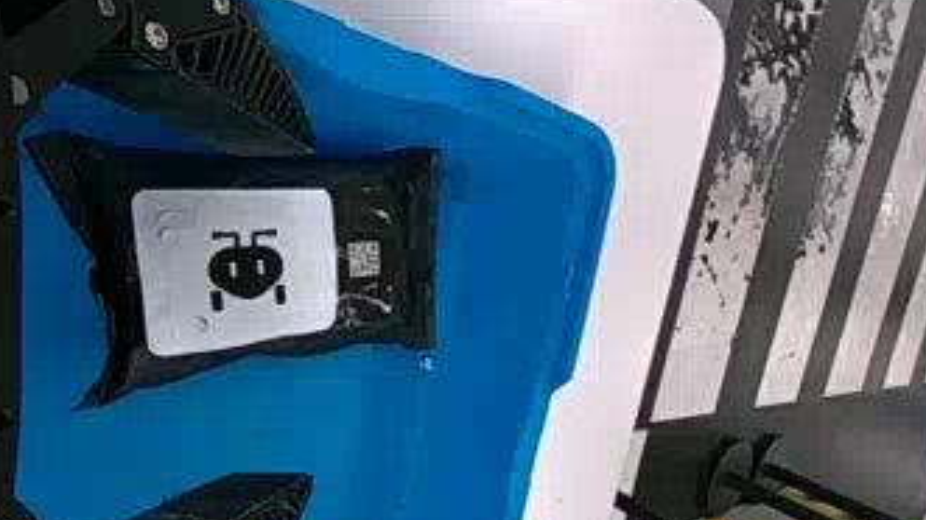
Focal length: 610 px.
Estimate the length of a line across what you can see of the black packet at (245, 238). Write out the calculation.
Actual size: about 12.4 cm
Edge pixels: (90, 266), (435, 206)
Apparent size = sqrt((435 - 90)^2 + (266 - 206)^2) = 350 px
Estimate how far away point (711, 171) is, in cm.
180.3
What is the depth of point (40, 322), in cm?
20.2
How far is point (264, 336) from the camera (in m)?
0.21
